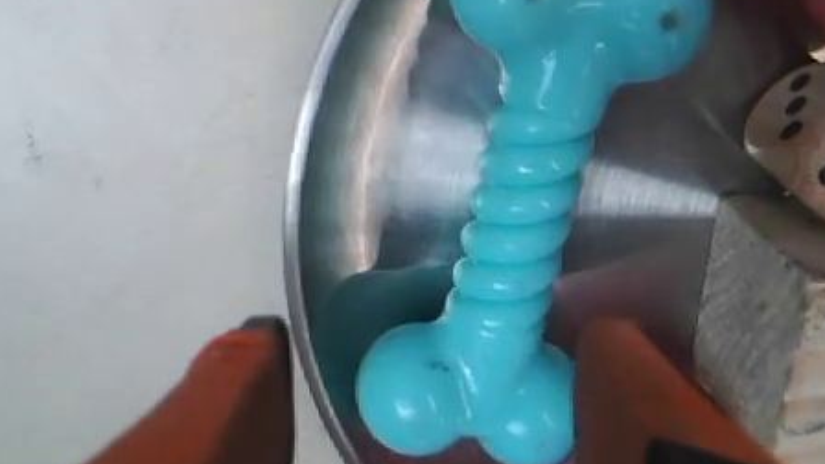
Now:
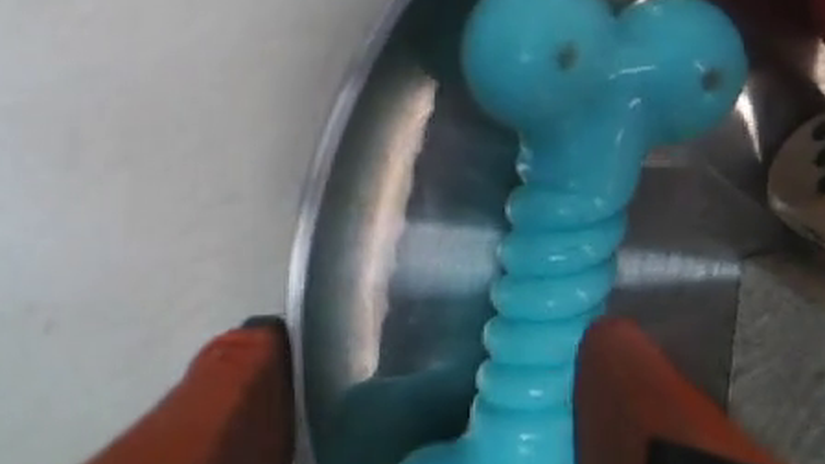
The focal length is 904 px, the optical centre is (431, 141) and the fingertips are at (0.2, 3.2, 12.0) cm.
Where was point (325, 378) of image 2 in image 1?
[320, 264]
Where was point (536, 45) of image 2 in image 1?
out of view
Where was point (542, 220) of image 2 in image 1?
[514, 135]
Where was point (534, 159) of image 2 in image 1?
[510, 80]
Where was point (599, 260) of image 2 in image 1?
[564, 176]
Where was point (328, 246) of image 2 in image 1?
[325, 142]
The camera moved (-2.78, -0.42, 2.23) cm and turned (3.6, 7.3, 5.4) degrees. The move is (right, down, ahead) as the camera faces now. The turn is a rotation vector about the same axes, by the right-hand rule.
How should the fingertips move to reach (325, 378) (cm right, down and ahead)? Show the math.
Match in image 1: (320, 264)
Lens distortion: small
Without the rotation = (320, 264) rotated by (-3.6, -7.3, -5.4) degrees = (214, 342)
Disparity in x = 214 − 325 = -111 px
Pixels from centre = 214 − 431 = -217 px
Depth = (focal length × move right − pixels from centre × move ahead) / disparity = (904 × (-2.78) − (-217) × 2.23) / (-111) = (-2513.12 − (-483.91)) / (-111) = -2029.21 / (-111) = 18.3 cm
Right of the camera = (x − centre x) × depth / focal length = (325 − 431) × 18.3 / 904 = -2.1 cm
Down from the camera = (y − centre y) × depth / focal length = (378 − 141) × 18.3 / 904 = 4.8 cm
Offset = (right, down, depth) − fingertips = (-2.1, 4.8, 18.3) − (0.2, 3.2, 12.0) = (-2.3, 1.6, 6.3) cm
Is that point where the fingertips would close? no
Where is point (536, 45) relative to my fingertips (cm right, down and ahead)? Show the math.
Match in image 1: out of view, so can't triangulate
Estimated depth ≈ 15.6 cm
Right of the camera = (x − centre x) × depth / focal length = (536 − 431) × 15.6 / 904 = 1.8 cm
Down from the camera = (y − centre y) × depth / focal length = (45 − 141) × 15.6 / 904 = -1.7 cm
Offset = (right, down, depth) − fingertips = (1.8, -1.7, 15.6) − (0.2, 3.2, 12.0) = (1.6, -4.9, 3.6) cm
Is that point where the fingertips would close? no
